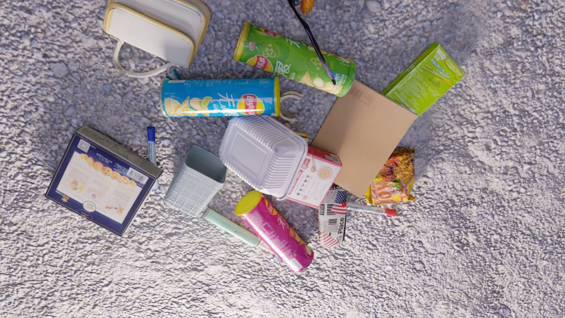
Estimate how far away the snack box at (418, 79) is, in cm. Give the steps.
Opposite edges: (399, 104), (450, 56)
Physical size ≈ 13.7 cm
Size in pixels = √((450 - 399)² + (104 - 56)²) = 70 px
Focal length ≈ 410 px
Distance = focal length · physical size / size in pixels = 410 · 13.7 / 70 = 80.2 cm
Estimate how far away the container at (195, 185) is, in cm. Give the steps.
Opposite edges: (213, 154), (182, 211)
Physical size ≈ 13.5 cm
Size in pixels = √((213 - 182)² + (211 - 154)²) = 65 px
Distance = focal length · physical size / size in pixels = 410 · 13.5 / 65 = 85.2 cm
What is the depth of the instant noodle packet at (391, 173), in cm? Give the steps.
Opposite edges: (396, 148), (396, 203)
Physical size ≈ 11.8 cm
Size in pixels = 203 - 148 = 55 px
Distance = focal length · physical size / size in pixels = 410 · 11.8 / 55 = 88.0 cm
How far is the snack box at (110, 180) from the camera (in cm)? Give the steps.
Opposite edges: (61, 158), (144, 202)
Physical size ≈ 19.3 cm
Size in pixels = √((144 - 61)² + (202 - 158)²) = 94 px
Distance = focal length · physical size / size in pixels = 410 · 19.3 / 94 = 84.2 cm
